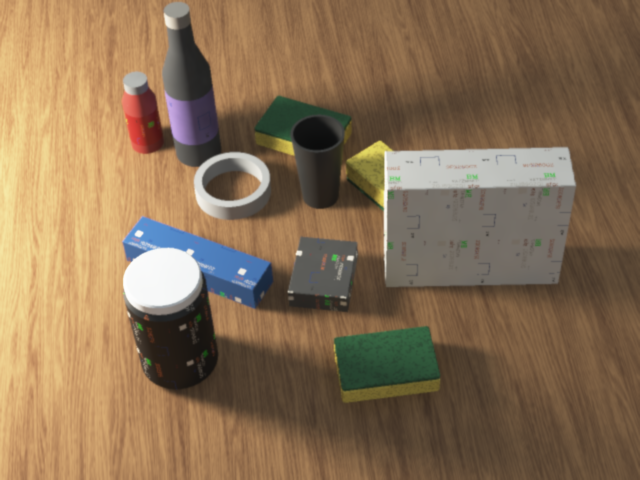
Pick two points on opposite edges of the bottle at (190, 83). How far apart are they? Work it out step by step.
Physical size ≈ 5.7 cm
Opposite edges: (164, 87), (211, 80)
Size in pixels = √((211 − 164)² + (87 − 80)²) = 48 px
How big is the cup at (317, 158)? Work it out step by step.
Physical size ≈ 11.8 cm
Opposite edges: (317, 115), (317, 208)
Size in pixels = 208 − 115 = 93 px
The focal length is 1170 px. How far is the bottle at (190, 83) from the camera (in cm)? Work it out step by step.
Distance = focal length × physical size / size in pixels = 1170 × 5.7 / 48 = 138.9 cm
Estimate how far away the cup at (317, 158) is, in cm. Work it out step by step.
Distance = focal length × physical size / size in pixels = 1170 × 11.8 / 93 = 148.5 cm
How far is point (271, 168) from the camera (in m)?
1.520
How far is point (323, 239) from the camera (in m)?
1.400
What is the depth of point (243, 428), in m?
1.262
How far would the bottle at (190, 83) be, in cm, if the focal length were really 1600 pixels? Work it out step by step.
Distance = focal length × physical size / size in pixels = 1600 × 5.7 / 48 = 190.0 cm
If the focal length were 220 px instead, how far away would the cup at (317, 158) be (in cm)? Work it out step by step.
Distance = focal length × physical size / size in pixels = 220 × 11.8 / 93 = 27.9 cm
